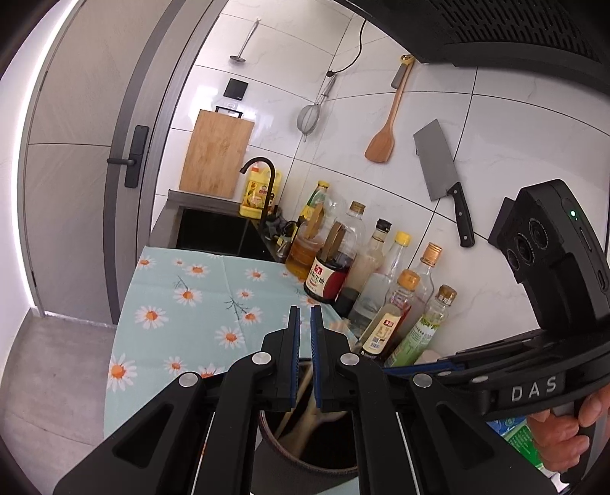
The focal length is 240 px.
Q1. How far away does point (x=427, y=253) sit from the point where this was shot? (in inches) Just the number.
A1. 15.5

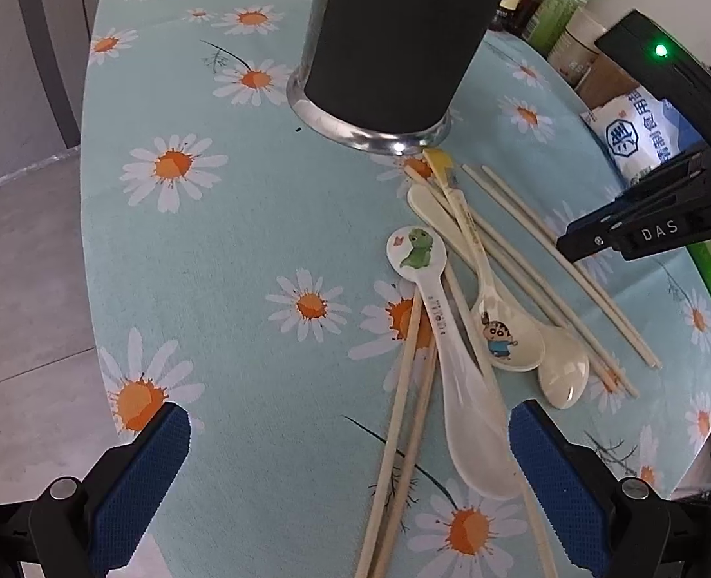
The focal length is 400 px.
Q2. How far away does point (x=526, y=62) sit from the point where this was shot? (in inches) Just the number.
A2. 14.7

